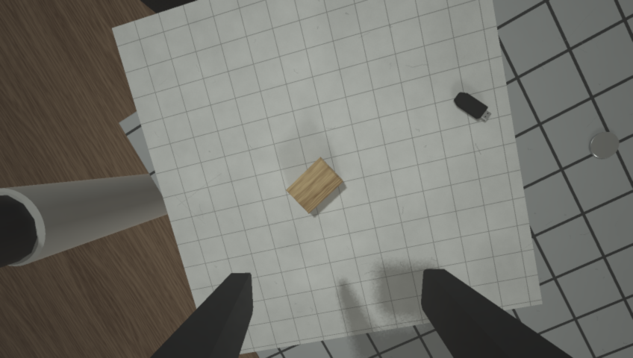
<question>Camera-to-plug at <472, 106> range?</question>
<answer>21.8cm</answer>
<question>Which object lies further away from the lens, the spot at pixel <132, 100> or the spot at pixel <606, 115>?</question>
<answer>The spot at pixel <132, 100></answer>
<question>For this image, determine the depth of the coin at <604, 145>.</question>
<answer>21.9cm</answer>
